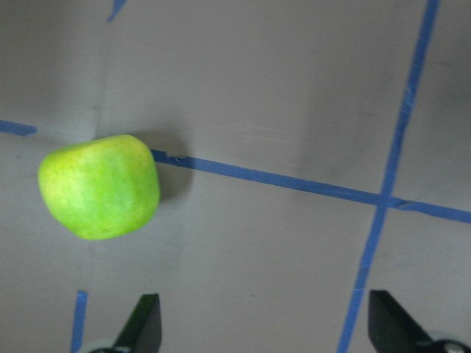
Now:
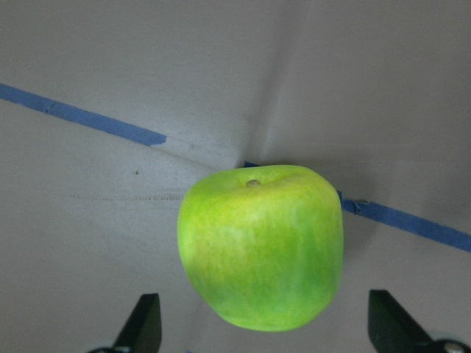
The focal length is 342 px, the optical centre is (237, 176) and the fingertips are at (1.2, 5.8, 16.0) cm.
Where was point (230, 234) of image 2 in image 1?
[65, 173]
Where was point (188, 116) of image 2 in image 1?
[51, 111]
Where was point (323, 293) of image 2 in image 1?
[134, 205]
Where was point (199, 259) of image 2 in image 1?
[50, 193]
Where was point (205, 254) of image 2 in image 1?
[53, 189]
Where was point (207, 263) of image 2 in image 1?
[54, 194]
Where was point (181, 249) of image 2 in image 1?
[41, 191]
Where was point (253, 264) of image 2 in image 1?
[81, 189]
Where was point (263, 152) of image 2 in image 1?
[105, 130]
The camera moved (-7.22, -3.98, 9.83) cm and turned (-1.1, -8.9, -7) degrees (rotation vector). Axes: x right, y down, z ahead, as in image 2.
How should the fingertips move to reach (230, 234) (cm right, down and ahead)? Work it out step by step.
In image 1: (65, 173)
Lens distortion: small
Without the rotation = (65, 173) rotated by (1.1, 8.9, 7) degrees = (129, 150)
Disparity in x = 129 - 230 = -101 px
Pixels from centre = 129 - 237 = -108 px
Depth = (focal length * move right - pixels from centre * move ahead) / disparity = (342 * (-7.22) - (-108) * 9.83) / (-101) = (-2469.24 - (-1061.64)) / (-101) = -1407.6 / (-101) = 13.9 cm
Right of the camera = (x - centre x) * depth / focal length = (230 - 237) * 13.9 / 342 = -0.3 cm
Down from the camera = (y - centre y) * depth / focal length = (234 - 176) * 13.9 / 342 = 2.4 cm
Offset = (right, down, depth) - fingertips = (-0.3, 2.4, 13.9) - (1.2, 5.8, 16.0) = (-1.5, -3.4, -2.1) cm
If I closed now, would that point be between the fingertips? no
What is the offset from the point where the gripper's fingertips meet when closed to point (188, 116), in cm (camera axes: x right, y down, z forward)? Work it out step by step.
In image 1: (51, 111)
Lens distortion: small
Without the rotation = (51, 111) rotated by (1.1, 8.9, 7) degrees = (123, 91)
Disparity in x = 123 - 188 = -65 px
Pixels from centre = 123 - 237 = -114 px
Depth = (focal length * move right - pixels from centre * move ahead) / disparity = (342 * (-7.22) - (-114) * 9.83) / (-65) = (-2469.24 - (-1120.62)) / (-65) = -1348.62 / (-65) = 20.7 cm
Right of the camera = (x - centre x) * depth / focal length = (188 - 237) * 20.7 / 342 = -3.0 cm
Down from the camera = (y - centre y) * depth / focal length = (116 - 176) * 20.7 / 342 = -3.6 cm
Offset = (right, down, depth) - fingertips = (-3.0, -3.6, 20.7) - (1.2, 5.8, 16.0) = (-4.2, -9.4, 4.7) cm
If I closed now, would that point be between the fingertips? no
